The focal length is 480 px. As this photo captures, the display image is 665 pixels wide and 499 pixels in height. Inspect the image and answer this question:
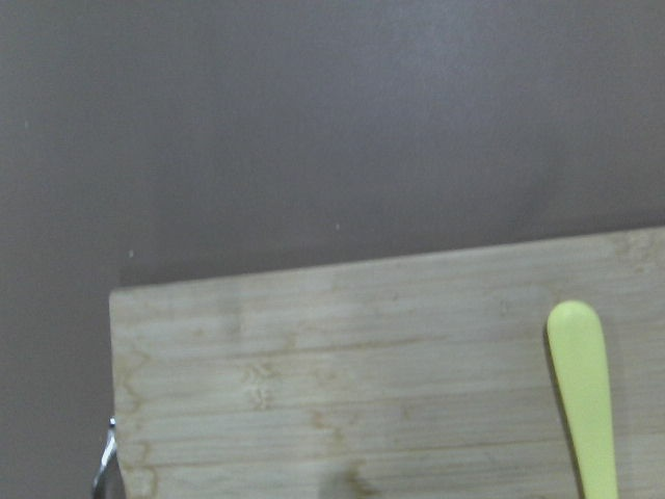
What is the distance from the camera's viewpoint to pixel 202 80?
0.258m

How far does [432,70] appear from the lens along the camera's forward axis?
243mm

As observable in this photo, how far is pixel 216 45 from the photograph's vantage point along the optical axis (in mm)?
259

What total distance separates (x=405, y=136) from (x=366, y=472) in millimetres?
162

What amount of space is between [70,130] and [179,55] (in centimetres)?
7.3

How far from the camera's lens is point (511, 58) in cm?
23.9

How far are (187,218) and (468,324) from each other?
150 mm

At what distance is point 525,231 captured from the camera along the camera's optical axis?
22.8 centimetres

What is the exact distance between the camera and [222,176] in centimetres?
25.0

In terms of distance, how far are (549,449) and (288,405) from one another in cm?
12.0

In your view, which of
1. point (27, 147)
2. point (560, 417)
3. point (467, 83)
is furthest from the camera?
point (27, 147)

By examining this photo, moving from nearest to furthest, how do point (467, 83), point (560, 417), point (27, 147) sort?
1. point (560, 417)
2. point (467, 83)
3. point (27, 147)

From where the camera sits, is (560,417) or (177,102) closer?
(560,417)

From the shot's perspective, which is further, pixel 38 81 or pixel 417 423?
pixel 38 81

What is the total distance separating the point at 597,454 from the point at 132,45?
307 mm

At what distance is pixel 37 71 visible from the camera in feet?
0.888

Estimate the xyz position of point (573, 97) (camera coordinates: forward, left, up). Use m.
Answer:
(0.233, -0.116, 0.073)

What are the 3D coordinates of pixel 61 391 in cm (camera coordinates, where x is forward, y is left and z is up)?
(24.8, 14.1, -7.4)

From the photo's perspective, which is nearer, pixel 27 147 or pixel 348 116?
pixel 348 116

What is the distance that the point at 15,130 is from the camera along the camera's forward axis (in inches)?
10.56

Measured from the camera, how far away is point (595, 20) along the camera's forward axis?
0.774ft

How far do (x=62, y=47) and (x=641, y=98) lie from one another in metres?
0.306

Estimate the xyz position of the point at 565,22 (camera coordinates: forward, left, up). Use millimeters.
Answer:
(238, -115, 112)
